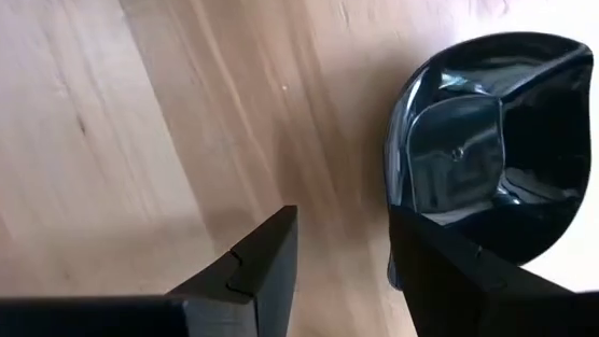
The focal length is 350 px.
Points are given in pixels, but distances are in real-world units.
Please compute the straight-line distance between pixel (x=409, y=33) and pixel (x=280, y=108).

about 2.4 in

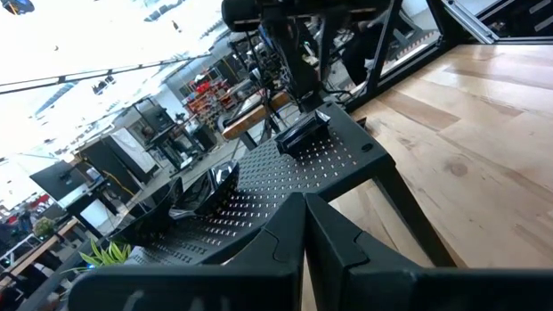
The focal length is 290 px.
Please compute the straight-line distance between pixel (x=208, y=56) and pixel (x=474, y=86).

about 176.0 in

